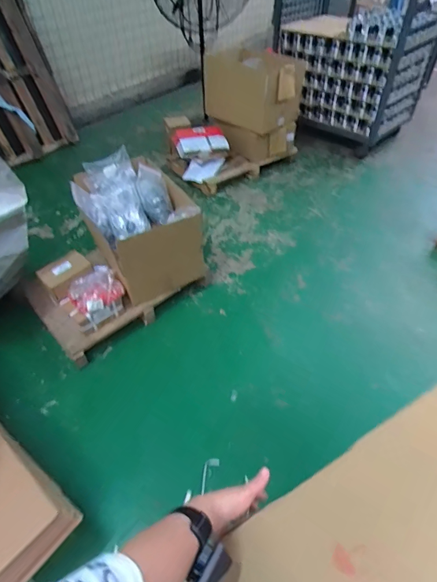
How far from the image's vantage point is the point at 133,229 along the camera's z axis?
164.1 cm

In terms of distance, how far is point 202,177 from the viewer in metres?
2.40

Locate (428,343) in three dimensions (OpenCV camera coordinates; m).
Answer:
(0.939, 0.234, 1.638)

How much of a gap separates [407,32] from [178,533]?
2844 mm

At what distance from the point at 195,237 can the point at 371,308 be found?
923 millimetres

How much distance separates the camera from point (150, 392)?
62.95 inches

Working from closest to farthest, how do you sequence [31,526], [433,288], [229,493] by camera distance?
[229,493], [31,526], [433,288]

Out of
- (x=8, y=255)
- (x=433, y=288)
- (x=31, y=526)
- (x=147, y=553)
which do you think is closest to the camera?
(x=147, y=553)

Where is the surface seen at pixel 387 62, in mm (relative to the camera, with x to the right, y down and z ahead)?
(1062, -1436, 2296)

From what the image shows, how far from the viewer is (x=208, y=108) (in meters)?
2.61

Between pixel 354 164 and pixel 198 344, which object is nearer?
pixel 198 344

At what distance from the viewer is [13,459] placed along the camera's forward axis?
120.1 centimetres

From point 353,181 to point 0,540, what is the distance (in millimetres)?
2606

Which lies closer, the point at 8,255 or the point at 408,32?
the point at 8,255

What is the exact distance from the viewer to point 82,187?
172.2cm

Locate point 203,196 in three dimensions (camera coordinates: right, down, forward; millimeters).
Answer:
(-99, -632, 2445)

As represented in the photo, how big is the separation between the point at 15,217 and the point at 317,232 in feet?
5.14

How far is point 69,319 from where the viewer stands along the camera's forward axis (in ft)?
5.07

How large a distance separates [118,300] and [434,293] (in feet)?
4.96

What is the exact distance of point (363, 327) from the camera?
1711 millimetres

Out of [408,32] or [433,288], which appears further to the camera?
[408,32]

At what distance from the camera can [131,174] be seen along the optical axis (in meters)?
1.79

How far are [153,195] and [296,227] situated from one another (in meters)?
0.92
